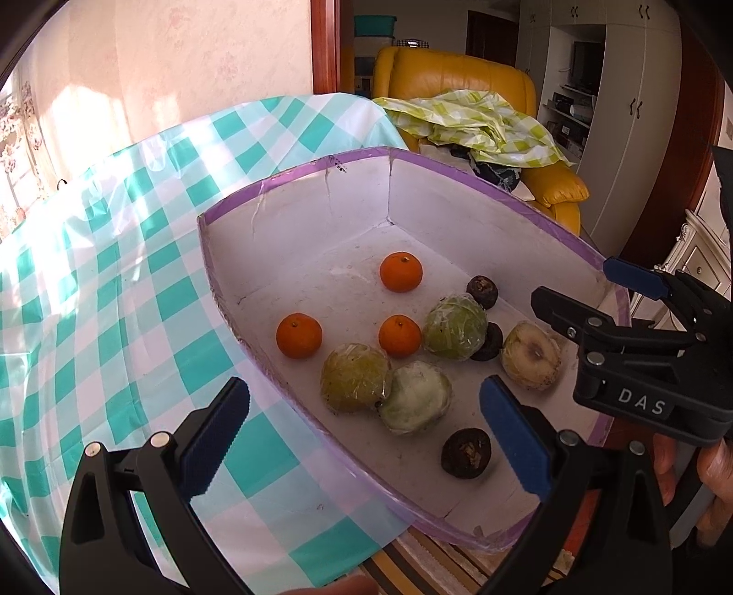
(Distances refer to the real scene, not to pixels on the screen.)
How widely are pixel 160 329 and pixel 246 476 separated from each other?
0.202 metres

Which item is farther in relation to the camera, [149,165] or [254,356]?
[149,165]

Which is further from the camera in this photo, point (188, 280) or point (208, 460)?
point (188, 280)

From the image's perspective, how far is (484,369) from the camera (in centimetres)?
24.6

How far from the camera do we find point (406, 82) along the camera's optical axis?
1015 mm

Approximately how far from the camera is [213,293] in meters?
0.147

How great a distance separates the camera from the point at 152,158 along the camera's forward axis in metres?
0.393

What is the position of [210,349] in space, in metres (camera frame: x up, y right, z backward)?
(-0.050, -0.158, -0.255)

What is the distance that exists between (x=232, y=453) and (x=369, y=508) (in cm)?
11.9

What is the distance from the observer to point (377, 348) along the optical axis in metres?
0.262

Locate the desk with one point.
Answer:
(92,284)

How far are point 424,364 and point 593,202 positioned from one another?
209.7cm

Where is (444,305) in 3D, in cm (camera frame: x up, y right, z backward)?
(-0.4, 6.9, -24.0)

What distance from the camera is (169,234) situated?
15.38 inches

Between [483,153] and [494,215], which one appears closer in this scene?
[494,215]

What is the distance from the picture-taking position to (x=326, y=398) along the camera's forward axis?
21.0 centimetres

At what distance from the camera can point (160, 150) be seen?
39.5 cm

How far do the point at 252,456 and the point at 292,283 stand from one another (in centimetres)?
18.8
